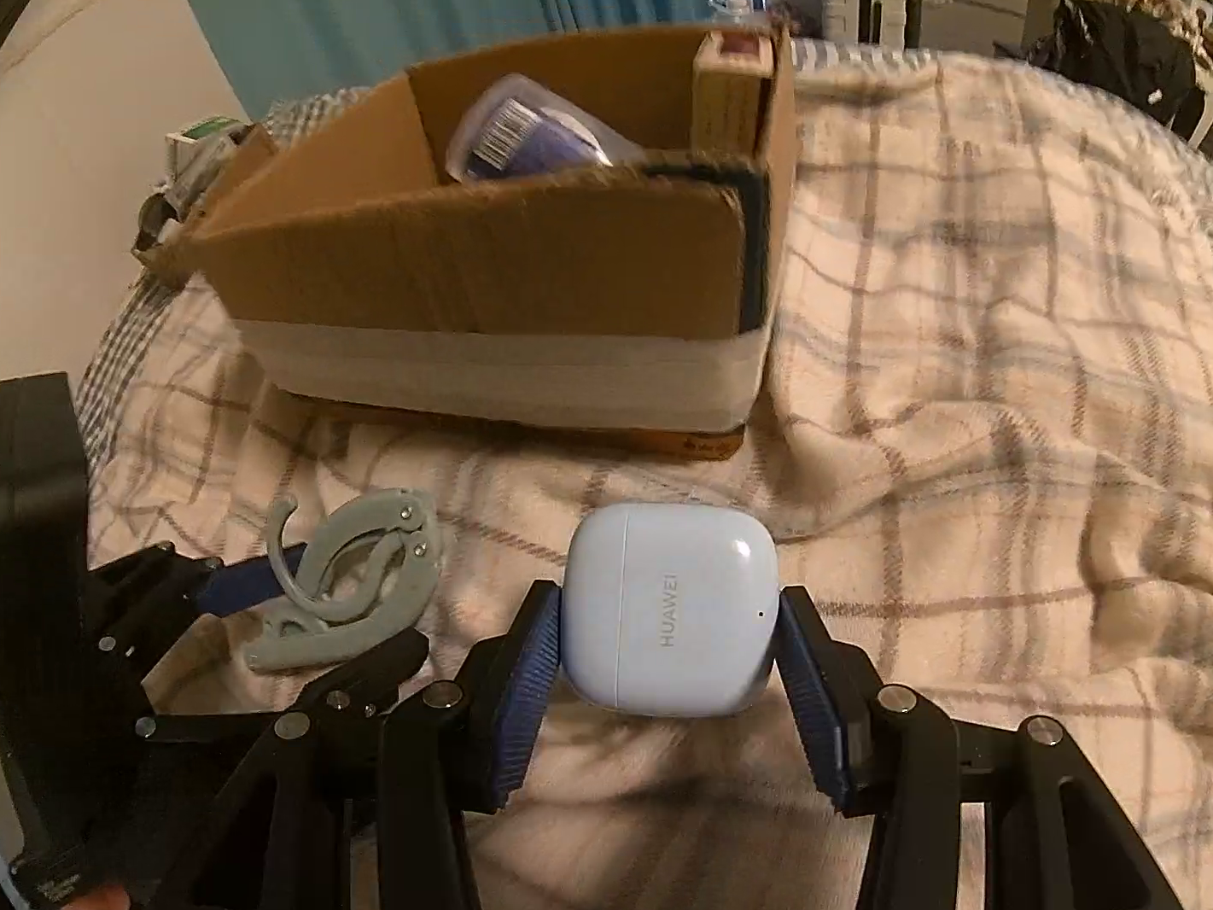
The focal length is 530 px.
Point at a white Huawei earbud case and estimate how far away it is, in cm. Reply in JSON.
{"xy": [665, 613], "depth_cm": 10.7}
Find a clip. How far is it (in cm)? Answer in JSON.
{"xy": [355, 579], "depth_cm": 17.0}
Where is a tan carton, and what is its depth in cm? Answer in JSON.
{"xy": [730, 74], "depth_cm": 15.9}
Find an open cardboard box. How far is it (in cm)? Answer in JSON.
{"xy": [517, 296], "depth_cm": 12.8}
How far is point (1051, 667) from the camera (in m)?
0.134
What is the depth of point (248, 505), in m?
0.210
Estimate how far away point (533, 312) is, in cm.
13.3
